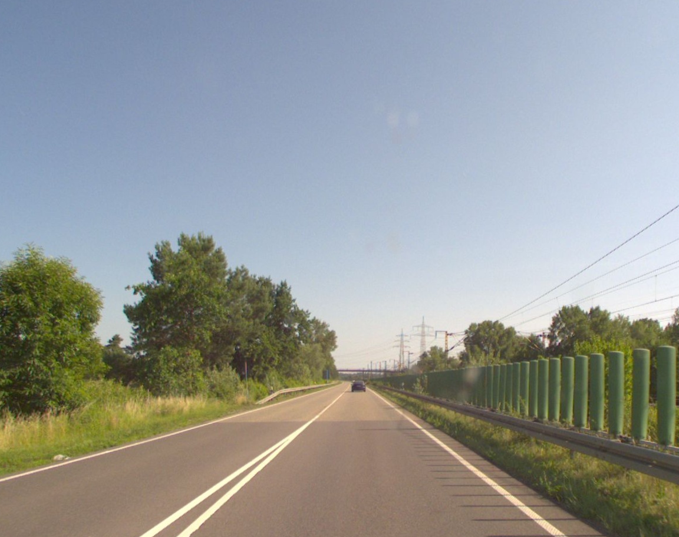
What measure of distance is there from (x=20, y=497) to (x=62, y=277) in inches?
430

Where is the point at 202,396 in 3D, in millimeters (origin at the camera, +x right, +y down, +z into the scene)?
(-8154, 7536, 33553)

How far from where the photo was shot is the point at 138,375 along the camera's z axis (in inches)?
1438

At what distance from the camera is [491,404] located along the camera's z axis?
51.3 feet

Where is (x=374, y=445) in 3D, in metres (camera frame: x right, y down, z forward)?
(0.81, 3.99, 12.60)

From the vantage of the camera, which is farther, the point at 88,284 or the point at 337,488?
the point at 88,284

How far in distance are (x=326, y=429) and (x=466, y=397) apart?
512 centimetres

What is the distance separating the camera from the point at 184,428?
18.2 metres

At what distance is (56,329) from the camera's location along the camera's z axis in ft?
55.2

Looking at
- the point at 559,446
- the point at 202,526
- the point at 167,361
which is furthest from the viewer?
the point at 167,361

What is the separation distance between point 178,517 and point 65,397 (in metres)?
13.2

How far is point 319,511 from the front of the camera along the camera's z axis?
20.5 ft

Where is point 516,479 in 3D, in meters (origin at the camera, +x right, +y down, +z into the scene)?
(2.66, 3.09, 8.09)

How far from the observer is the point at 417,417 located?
21.5 meters

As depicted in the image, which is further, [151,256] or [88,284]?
[151,256]

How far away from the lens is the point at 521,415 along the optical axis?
12.3 metres

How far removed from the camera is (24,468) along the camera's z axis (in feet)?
33.5

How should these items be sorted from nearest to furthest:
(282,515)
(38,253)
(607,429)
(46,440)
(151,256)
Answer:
(282,515), (607,429), (46,440), (38,253), (151,256)

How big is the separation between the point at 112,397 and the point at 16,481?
14774 millimetres

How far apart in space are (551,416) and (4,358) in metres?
17.4

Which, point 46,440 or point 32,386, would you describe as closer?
point 46,440

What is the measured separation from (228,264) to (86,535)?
32888 millimetres

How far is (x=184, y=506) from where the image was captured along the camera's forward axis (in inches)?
262
